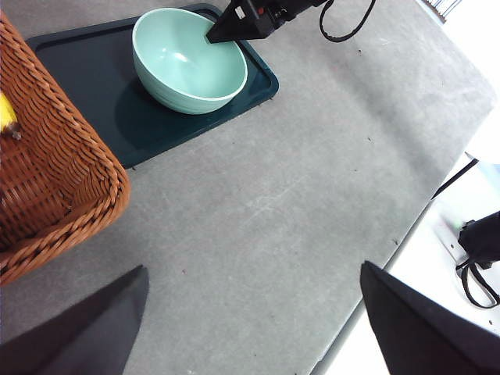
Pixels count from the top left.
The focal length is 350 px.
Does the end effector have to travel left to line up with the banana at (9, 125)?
yes
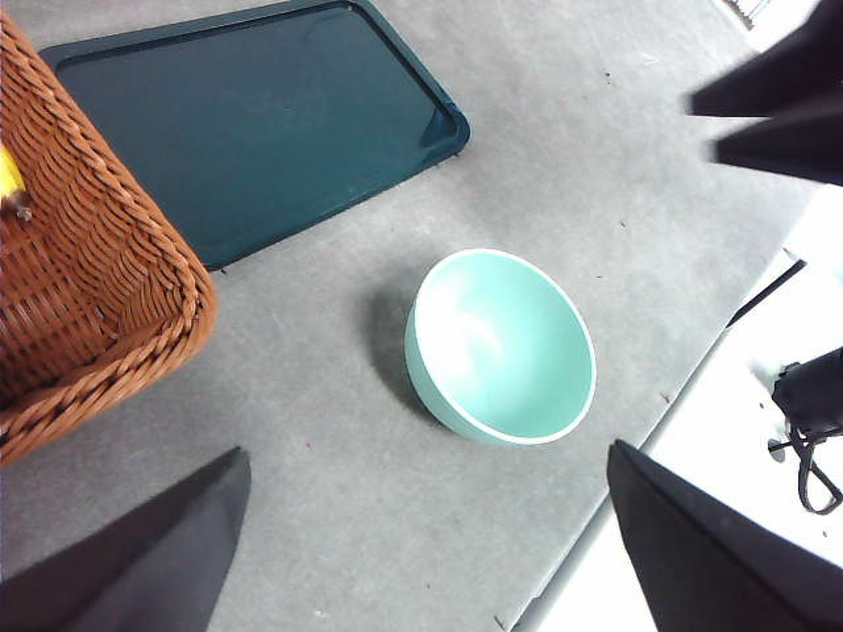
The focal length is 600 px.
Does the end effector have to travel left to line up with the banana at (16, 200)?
yes
